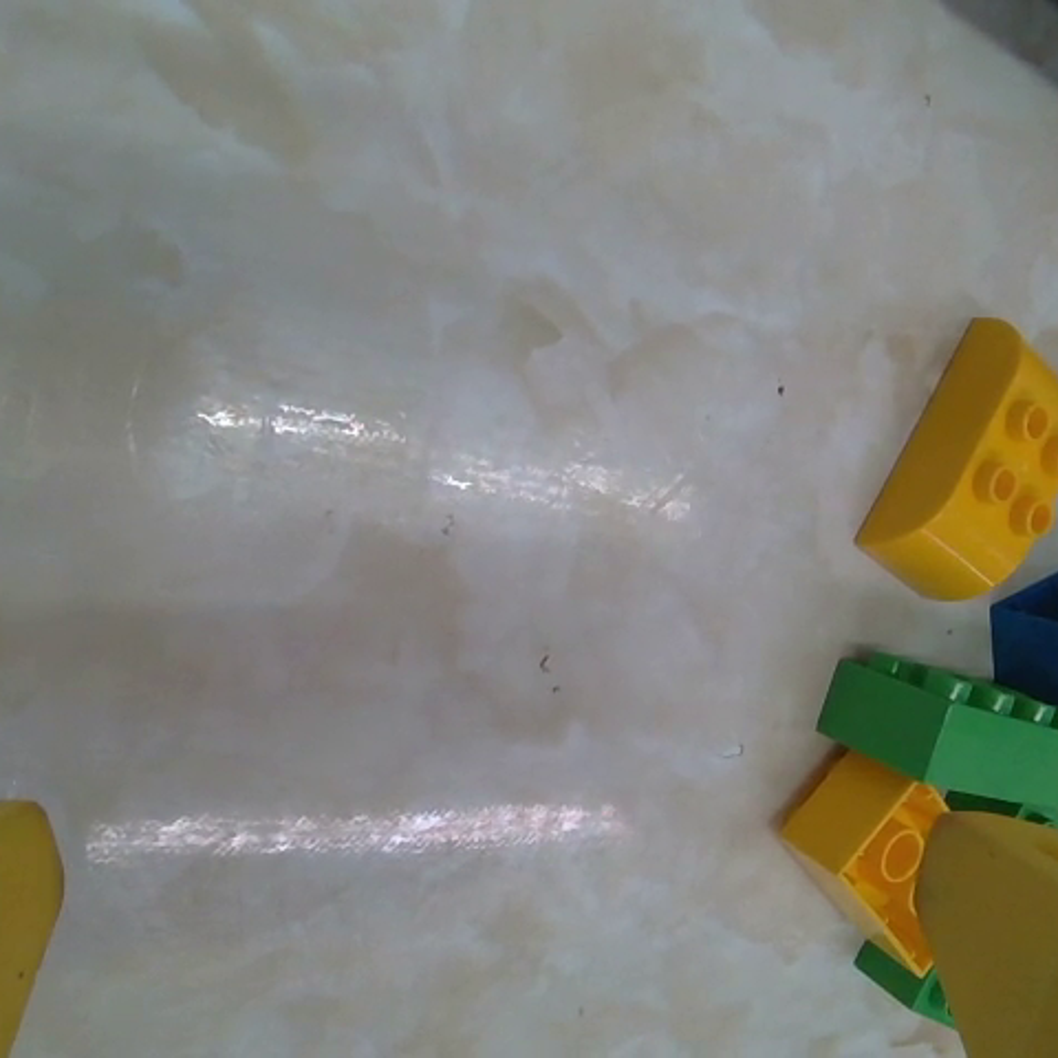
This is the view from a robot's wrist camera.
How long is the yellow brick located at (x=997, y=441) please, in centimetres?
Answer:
5.9cm
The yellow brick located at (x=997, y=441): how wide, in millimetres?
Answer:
34mm
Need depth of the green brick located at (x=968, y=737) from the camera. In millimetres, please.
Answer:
188mm
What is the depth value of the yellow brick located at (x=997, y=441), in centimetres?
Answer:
19.3cm
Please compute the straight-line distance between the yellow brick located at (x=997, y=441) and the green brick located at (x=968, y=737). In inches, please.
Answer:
2.6in
